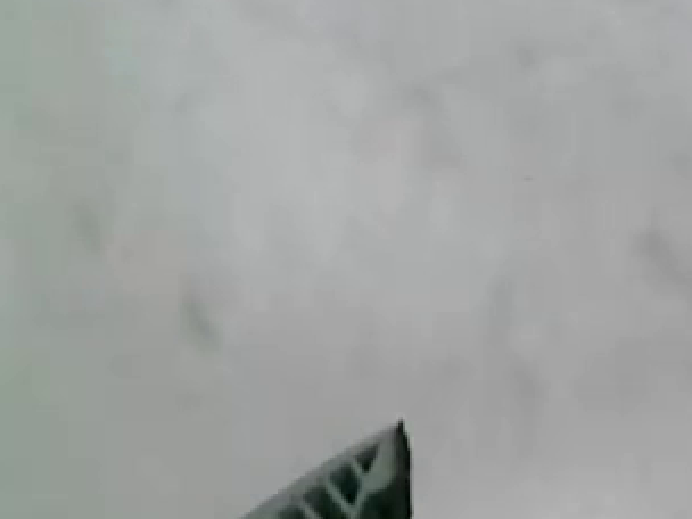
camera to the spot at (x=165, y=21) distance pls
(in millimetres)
Roughly 186 millimetres.
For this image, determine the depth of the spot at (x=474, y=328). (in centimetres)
16.4 centimetres from the camera.
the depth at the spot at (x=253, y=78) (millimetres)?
Somewhere near 180 millimetres.
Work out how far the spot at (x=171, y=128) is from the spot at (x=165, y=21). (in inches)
My estimate is 0.8 inches.
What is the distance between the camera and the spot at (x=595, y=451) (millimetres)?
I'd estimate 157 millimetres.
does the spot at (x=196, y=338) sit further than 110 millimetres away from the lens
yep
